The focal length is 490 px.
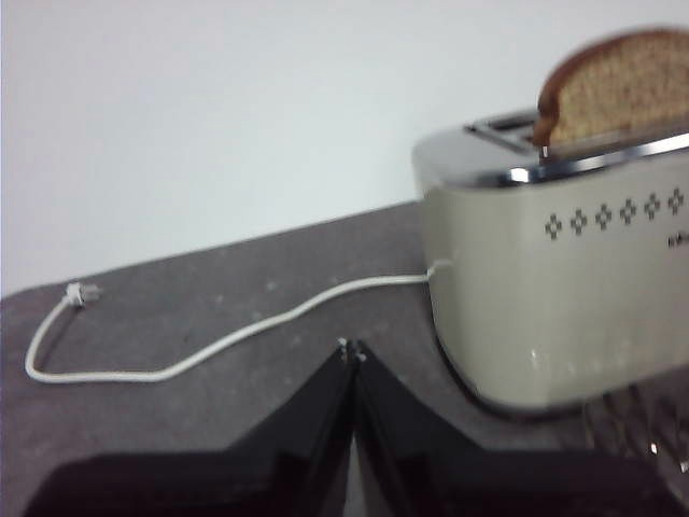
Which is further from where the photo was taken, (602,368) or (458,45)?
(458,45)

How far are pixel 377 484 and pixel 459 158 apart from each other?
0.235m

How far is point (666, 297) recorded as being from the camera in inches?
10.99

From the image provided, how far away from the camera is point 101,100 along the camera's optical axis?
67.8 centimetres

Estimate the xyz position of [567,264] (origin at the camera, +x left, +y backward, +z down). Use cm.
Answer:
(-11.6, -26.5, 0.3)

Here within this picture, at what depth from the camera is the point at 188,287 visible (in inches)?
25.59

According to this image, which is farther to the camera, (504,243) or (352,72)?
(352,72)

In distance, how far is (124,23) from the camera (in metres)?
0.646

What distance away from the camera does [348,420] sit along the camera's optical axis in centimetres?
11.5

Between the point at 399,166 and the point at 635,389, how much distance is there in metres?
0.542

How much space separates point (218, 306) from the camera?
584 mm

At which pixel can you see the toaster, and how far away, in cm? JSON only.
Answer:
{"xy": [560, 280], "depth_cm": 26.9}

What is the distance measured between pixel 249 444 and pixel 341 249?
59.0 centimetres

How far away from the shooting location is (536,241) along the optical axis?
26.1 centimetres

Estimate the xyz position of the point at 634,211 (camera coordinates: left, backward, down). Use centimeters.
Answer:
(-14.6, -25.5, -2.5)

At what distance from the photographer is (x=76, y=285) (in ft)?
2.190

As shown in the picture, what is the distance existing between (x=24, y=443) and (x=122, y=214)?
40.5 centimetres

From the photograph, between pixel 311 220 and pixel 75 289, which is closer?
pixel 75 289
